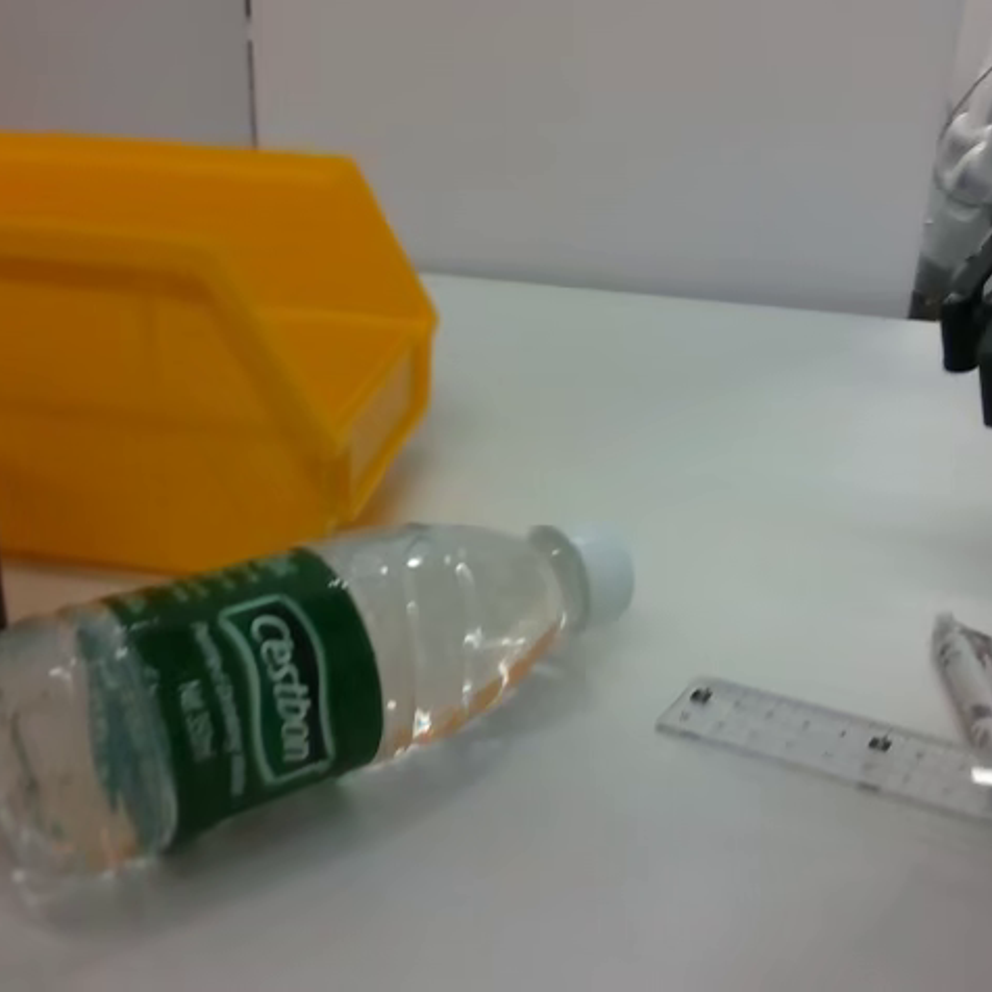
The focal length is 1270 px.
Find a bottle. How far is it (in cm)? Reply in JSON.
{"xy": [140, 715], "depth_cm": 27.1}
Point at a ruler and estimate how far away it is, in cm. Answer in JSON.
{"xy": [899, 763], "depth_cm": 34.2}
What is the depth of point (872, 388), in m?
0.616
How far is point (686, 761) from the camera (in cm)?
34.0
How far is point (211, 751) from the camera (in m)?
0.277
